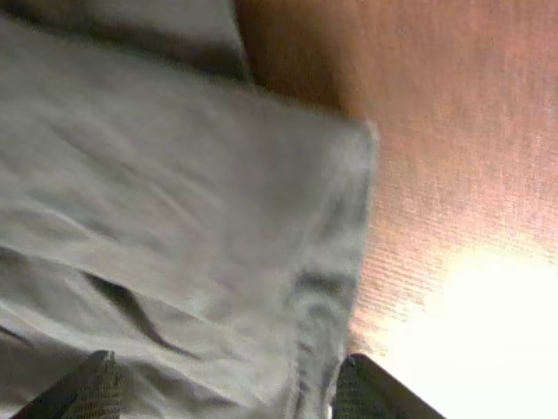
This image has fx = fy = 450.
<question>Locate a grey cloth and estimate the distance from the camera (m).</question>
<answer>(66,197), 0.18 metres</answer>
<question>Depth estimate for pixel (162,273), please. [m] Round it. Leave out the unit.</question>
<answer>0.17</answer>
